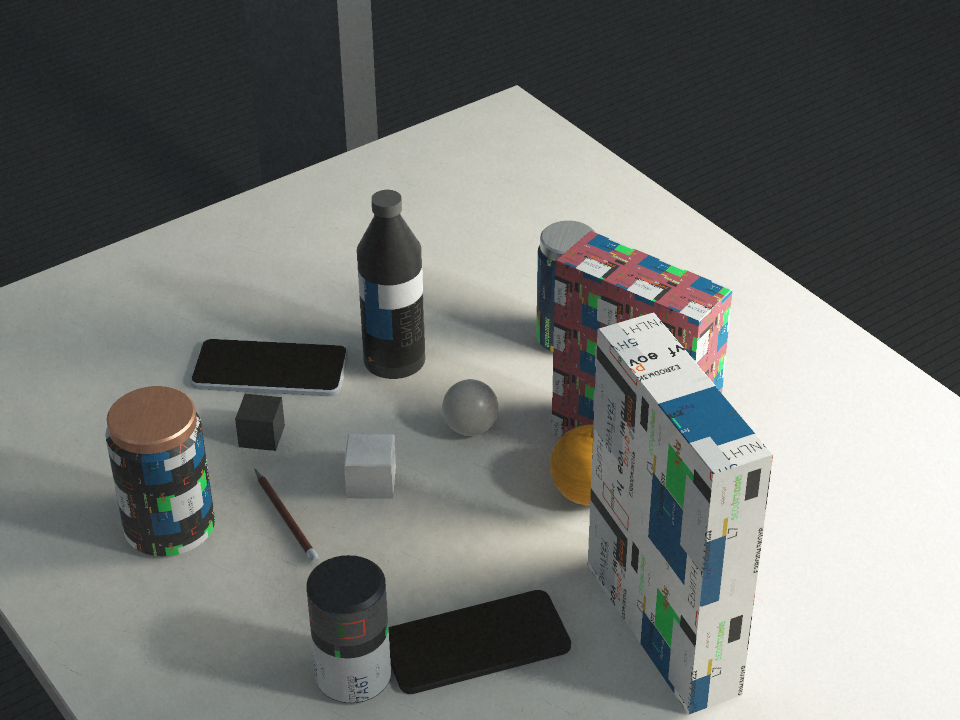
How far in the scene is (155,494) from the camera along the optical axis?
5.394 ft

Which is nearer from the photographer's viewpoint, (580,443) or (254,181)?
(580,443)

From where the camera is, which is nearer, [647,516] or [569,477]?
[647,516]

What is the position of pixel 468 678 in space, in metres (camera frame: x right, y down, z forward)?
(-0.010, 0.278, 1.584)

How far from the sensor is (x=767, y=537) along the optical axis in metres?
1.716

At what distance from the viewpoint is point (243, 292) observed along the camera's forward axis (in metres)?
2.012

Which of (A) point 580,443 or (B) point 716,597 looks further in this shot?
(A) point 580,443

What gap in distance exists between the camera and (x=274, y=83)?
3253 millimetres

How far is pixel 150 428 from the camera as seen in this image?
1623mm

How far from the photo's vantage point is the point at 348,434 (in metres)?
1.765

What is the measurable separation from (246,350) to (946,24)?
2.740 m

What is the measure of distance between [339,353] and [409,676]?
449 millimetres

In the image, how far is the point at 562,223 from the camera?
6.147 feet

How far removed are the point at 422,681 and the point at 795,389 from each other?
54.4 centimetres

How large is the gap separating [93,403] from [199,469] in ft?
0.853

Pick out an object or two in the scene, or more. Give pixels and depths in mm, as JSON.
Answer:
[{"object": "cube", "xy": [260, 422], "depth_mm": 1792}, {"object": "pen", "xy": [287, 518], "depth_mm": 1730}]

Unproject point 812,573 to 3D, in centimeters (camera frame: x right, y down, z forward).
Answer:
(30.7, 19.7, 168.0)

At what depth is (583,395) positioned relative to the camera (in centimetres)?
176.7
